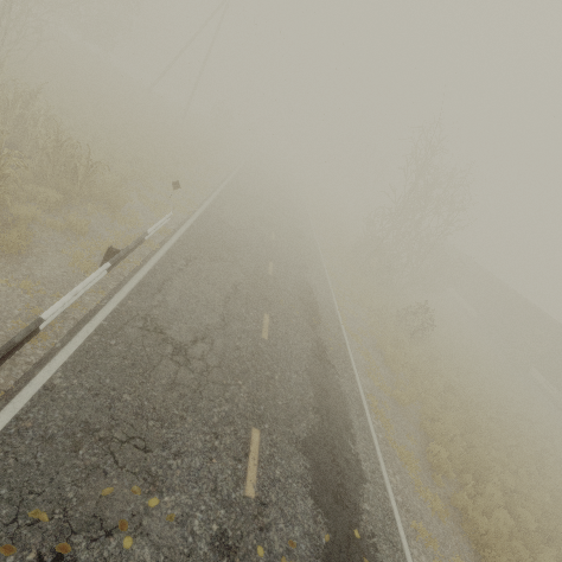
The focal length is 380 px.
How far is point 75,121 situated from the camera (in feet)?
57.0

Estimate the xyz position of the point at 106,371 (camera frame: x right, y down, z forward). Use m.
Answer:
(-3.00, 1.60, 6.67)

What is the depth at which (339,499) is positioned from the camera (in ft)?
22.8

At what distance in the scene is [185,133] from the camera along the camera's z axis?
3150 cm

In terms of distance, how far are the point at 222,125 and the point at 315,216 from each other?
15092 millimetres

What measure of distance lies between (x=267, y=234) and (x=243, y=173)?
13638 millimetres

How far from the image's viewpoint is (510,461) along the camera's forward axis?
42.4 ft

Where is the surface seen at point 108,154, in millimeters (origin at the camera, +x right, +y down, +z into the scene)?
(-7152, -5176, 17097)

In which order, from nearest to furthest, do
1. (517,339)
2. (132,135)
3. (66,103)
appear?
(66,103)
(132,135)
(517,339)

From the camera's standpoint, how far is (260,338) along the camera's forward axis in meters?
10.5

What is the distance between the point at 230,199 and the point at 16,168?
11368 millimetres

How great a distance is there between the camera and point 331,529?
245 inches

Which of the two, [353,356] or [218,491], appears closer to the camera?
[218,491]

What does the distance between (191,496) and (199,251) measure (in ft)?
29.9

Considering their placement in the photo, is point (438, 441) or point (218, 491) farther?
point (438, 441)

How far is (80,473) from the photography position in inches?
194

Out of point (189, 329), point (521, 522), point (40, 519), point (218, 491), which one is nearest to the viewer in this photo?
point (40, 519)

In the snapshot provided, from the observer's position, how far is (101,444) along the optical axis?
544cm

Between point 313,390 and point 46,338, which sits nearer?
point 46,338

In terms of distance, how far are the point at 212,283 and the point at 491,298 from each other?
3457 cm
